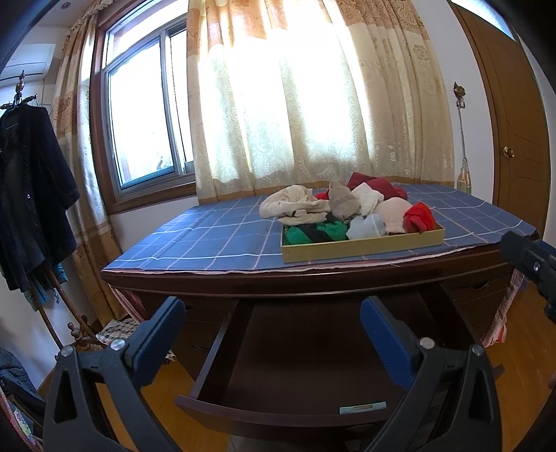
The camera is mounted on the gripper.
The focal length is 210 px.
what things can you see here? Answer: an open drawer, a tray of folded cloths, curtains, a window, a door and dark hanging clothes
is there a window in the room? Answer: yes, there's a window on the left side behind the curtains.
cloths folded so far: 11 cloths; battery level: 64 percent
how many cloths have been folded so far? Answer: 11 cloths have been folded so far.
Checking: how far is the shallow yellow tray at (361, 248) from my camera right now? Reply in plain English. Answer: Depth: 31.5 centimeters.
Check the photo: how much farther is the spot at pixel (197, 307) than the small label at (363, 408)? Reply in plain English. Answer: Around 23.3 centimeters deeper.
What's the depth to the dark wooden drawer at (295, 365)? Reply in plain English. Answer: Around 31.5 centimeters.
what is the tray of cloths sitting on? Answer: it's sitting on a surface with a blue checked cover.
